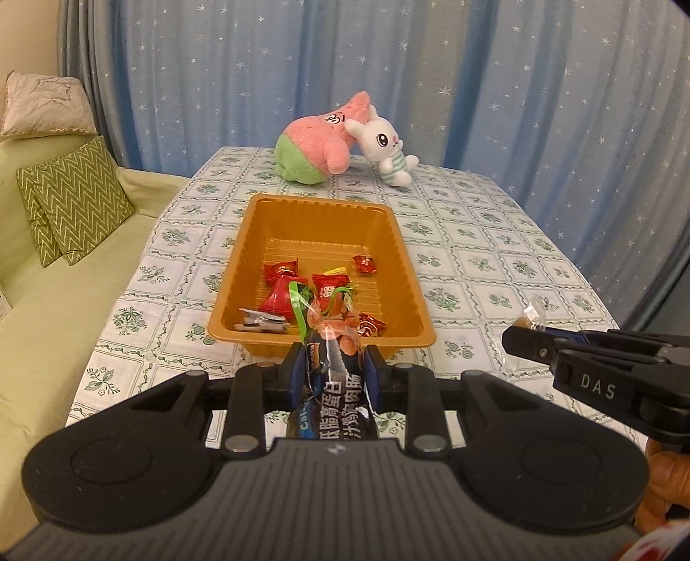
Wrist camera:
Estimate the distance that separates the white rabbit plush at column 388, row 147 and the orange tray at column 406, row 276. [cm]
They're about 38.2 cm apart.
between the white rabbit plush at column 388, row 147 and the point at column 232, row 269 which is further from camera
It's the white rabbit plush at column 388, row 147.
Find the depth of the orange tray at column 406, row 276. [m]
I'd say 0.373 m.
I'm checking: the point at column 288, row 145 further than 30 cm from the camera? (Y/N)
Y
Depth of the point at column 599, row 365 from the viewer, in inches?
4.2 in.
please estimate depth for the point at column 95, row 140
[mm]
About 923 mm from the camera.
